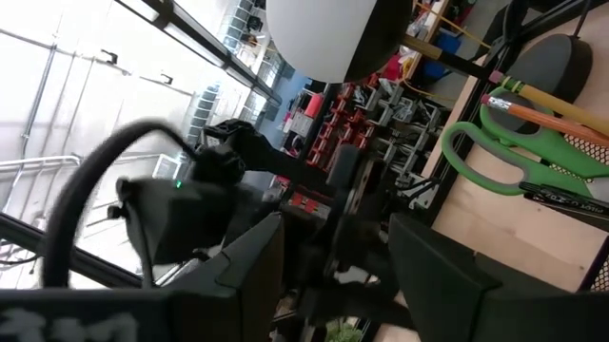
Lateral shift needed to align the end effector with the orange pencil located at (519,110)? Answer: Just about 5.2 in to the right.
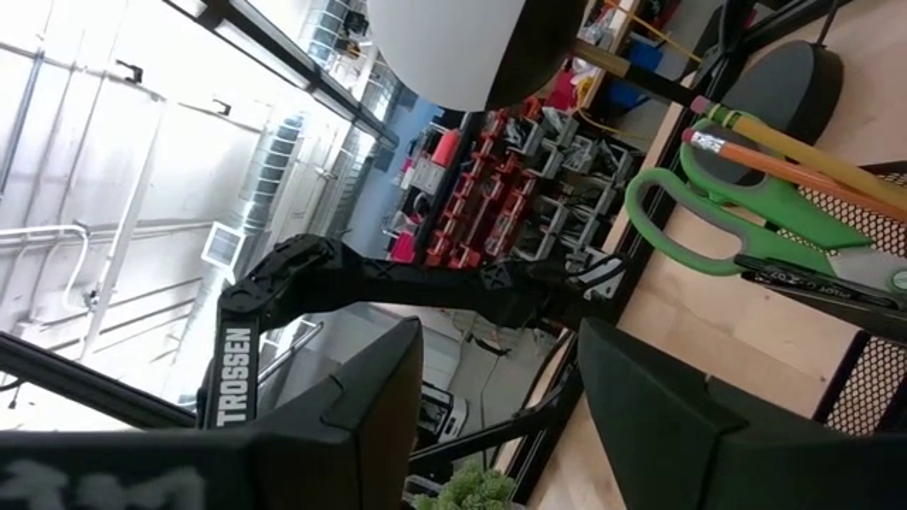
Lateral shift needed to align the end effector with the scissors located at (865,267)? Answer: Just about 6.0 in to the right.
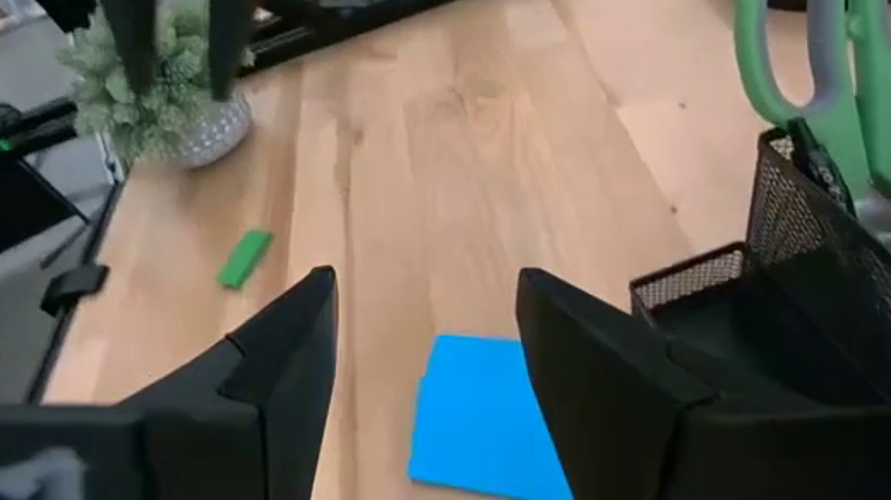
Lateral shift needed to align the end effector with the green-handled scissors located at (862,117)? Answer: Just about 6.1 in to the right.
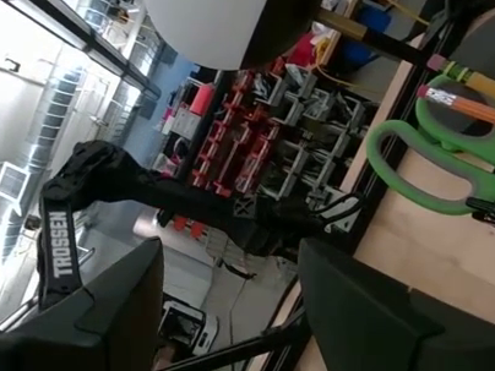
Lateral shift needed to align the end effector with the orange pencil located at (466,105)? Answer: Just about 5.2 in to the right.
